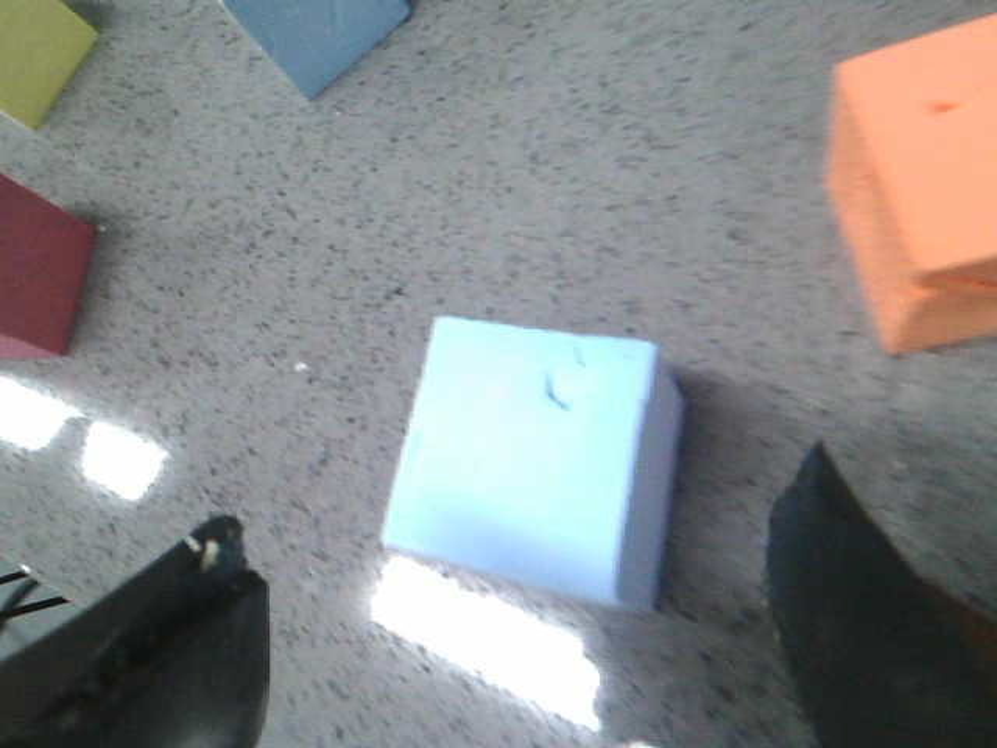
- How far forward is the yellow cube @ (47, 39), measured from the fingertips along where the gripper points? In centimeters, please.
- 30.3 centimeters
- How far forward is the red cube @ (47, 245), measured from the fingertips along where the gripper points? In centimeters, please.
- 21.9 centimeters
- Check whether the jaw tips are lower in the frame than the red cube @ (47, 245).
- yep
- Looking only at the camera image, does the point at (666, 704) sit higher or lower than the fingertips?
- lower
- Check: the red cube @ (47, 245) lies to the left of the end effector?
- yep
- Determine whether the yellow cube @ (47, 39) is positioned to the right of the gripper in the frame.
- nope
